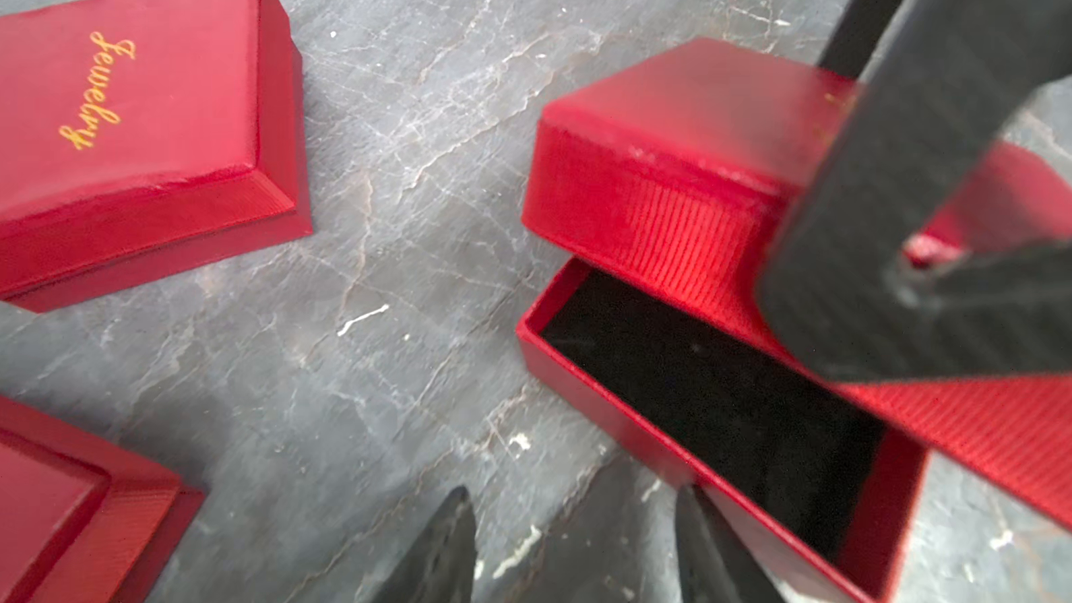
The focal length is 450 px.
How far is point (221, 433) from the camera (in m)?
0.120
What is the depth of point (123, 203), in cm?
11.1
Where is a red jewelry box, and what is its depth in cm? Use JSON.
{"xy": [118, 128], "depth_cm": 11.9}
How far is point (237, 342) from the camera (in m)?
0.131
